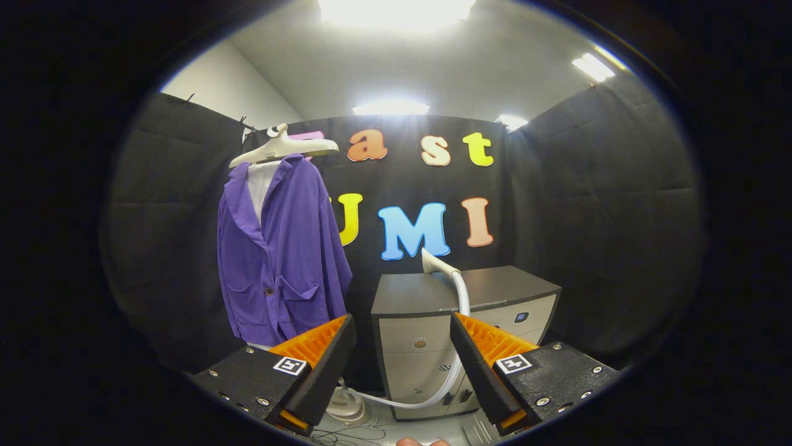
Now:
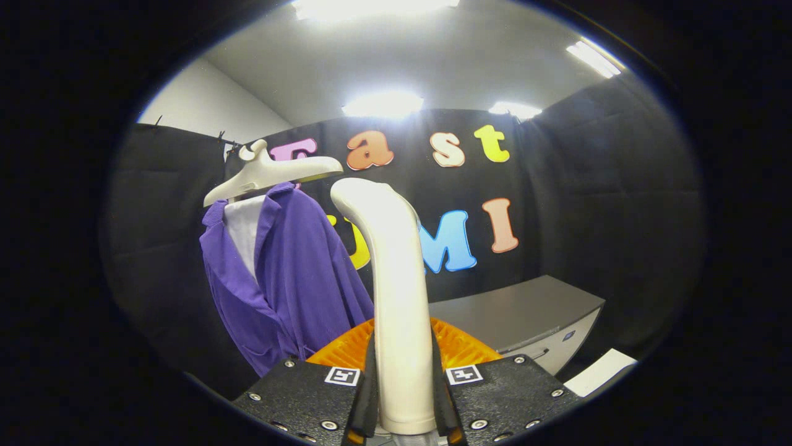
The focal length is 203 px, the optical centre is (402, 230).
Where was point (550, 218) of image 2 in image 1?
[525, 218]
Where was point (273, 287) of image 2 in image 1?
[271, 226]
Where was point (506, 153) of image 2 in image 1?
[490, 159]
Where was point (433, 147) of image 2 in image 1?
[423, 147]
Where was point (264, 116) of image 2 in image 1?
[281, 108]
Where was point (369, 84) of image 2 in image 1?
[382, 87]
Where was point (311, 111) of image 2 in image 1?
[323, 108]
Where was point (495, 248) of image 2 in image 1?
[470, 242]
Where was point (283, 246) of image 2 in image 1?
[286, 196]
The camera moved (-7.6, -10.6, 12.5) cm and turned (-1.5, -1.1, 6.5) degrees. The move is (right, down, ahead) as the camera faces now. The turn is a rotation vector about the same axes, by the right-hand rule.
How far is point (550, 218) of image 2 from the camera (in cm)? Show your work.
Match in image 1: (525, 218)
Lens distortion: too large to triangulate
Estimated depth ≈ 84.2 cm
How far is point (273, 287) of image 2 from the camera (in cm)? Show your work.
Match in image 1: (271, 226)
Lens distortion: too large to triangulate
Estimated depth ≈ 30.3 cm
